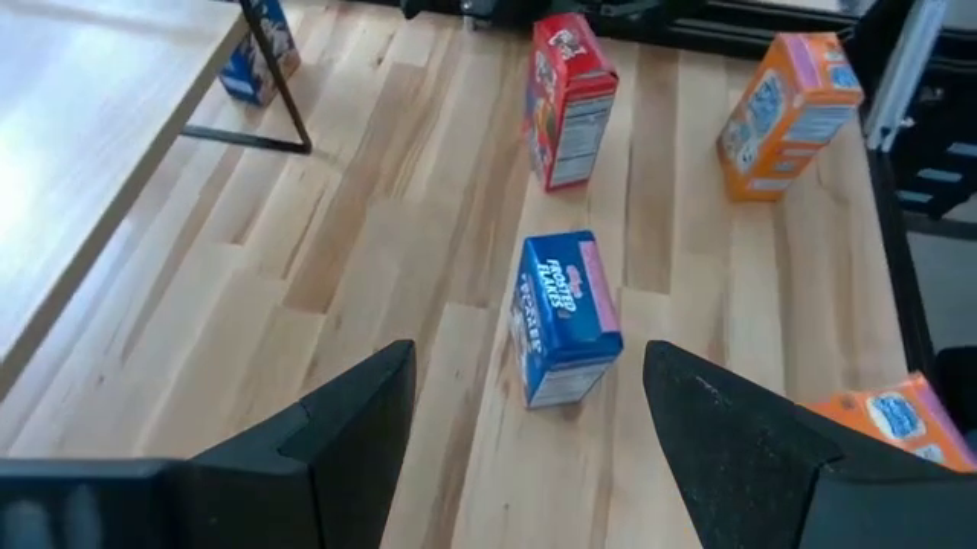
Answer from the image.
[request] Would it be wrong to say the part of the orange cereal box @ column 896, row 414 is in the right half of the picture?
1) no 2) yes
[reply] 1)
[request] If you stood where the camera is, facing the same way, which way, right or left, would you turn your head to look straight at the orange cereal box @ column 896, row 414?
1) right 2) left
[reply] 1)
